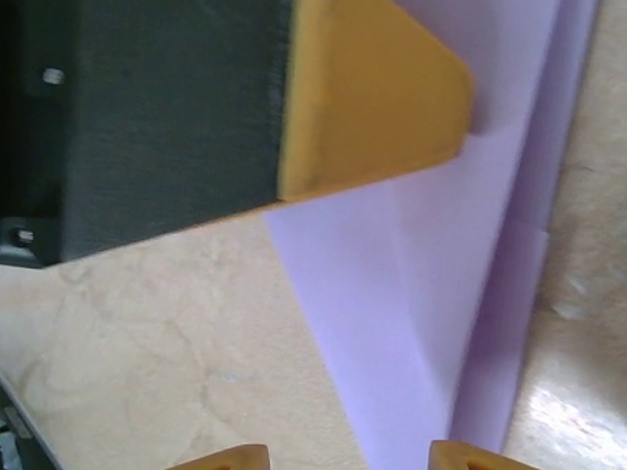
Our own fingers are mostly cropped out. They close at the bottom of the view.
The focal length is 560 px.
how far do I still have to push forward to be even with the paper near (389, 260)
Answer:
About 5.8 cm
